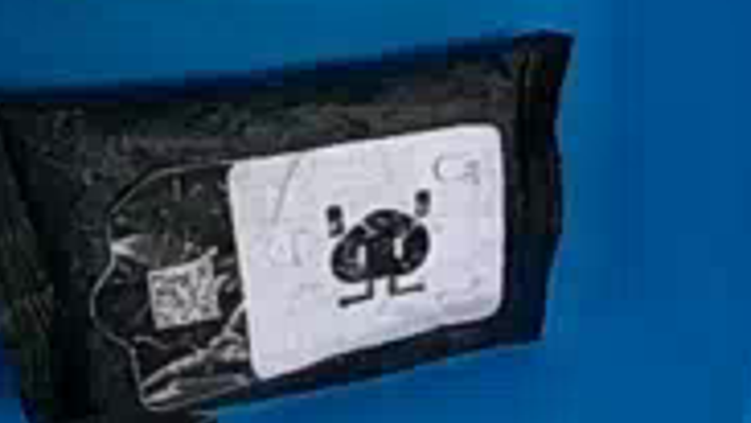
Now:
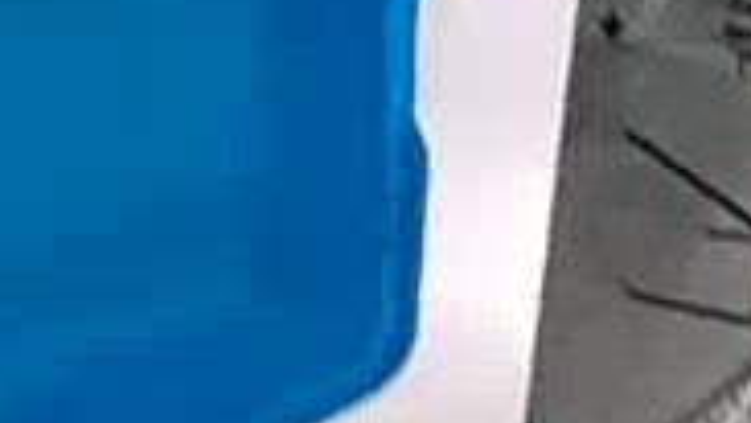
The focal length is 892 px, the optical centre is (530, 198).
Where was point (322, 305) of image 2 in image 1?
[661, 358]
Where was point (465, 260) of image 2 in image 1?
out of view
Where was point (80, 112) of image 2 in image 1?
[314, 11]
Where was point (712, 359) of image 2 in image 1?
out of view
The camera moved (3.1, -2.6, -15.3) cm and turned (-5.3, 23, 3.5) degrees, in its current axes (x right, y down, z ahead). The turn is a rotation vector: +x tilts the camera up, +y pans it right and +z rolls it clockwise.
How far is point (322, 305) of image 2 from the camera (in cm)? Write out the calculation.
Match in image 1: (661, 358)
Lens distortion: small
With the camera's turn undone = (661, 358) rotated by (5.3, -23, -3.5) degrees = (305, 278)
Shift in y = 278 − 305 = -27 px
Pixels from centre = 278 − 198 = 80 px
Depth = (focal length × move down − pixels from centre × move ahead) ÷ shift = (892 × (-2.6) − 80 × (-15.3)) ÷ (-27) = (-2319.2 − (-1224)) ÷ (-27) = -1095.2 ÷ (-27) = 40.6 cm
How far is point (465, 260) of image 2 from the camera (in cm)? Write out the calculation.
Match in image 1: out of view, so can't triangulate
Depth by eye ≈ 54.5 cm
